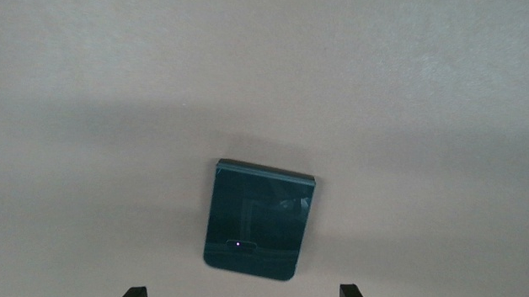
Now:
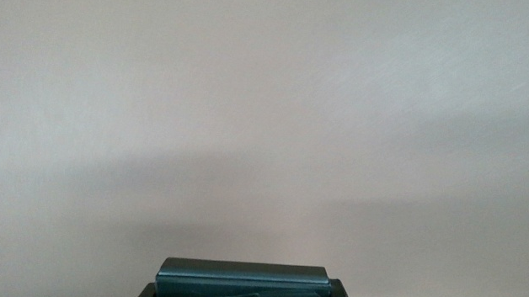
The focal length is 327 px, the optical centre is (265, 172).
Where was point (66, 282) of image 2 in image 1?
[89, 148]
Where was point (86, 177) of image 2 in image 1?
[139, 11]
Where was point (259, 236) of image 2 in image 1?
[349, 133]
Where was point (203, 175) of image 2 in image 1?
[297, 36]
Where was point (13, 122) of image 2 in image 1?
out of view
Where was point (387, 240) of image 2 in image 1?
[507, 167]
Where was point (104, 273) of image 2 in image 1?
[139, 146]
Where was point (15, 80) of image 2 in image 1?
out of view
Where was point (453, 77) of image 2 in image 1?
out of view
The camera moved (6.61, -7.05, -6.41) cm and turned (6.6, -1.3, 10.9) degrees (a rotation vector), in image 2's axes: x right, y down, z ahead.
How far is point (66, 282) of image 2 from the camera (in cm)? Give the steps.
In image 1: (89, 148)
Lens distortion: small
Without the rotation = (89, 148) rotated by (-6.6, 1.3, -10.9) degrees = (100, 218)
Shift in y = 218 - 282 = -64 px
Pixels from centre = 218 - 172 = 46 px
Depth = (focal length × move down - pixels from centre × move ahead) / shift = (327 × (-7.05) - 46 × (-6.41)) / (-64) = (-2305.35 - (-294.86)) / (-64) = -2010.49 / (-64) = 31.4 cm
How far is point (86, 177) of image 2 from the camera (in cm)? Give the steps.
In image 1: (139, 11)
Lens distortion: small
Without the rotation = (139, 11) rotated by (-6.6, 1.3, -10.9) degrees = (130, 81)
Shift in y = 81 - 177 = -96 px
Pixels from centre = 81 - 172 = -91 px
Depth = (focal length × move down - pixels from centre × move ahead) / shift = (327 × (-7.05) - (-91) × (-6.41)) / (-96) = (-2305.35 - 583.31) / (-96) = -2888.66 / (-96) = 30.1 cm
